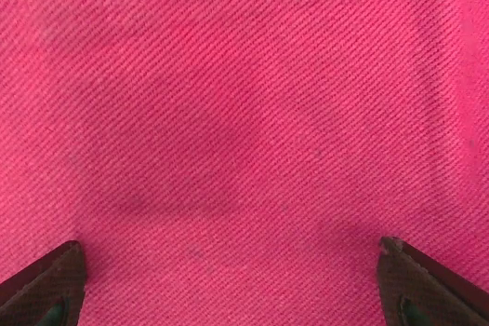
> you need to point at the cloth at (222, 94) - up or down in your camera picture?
up
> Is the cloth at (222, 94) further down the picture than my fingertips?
no
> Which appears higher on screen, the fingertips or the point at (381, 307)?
the fingertips
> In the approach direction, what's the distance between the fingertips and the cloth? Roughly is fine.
2 centimetres
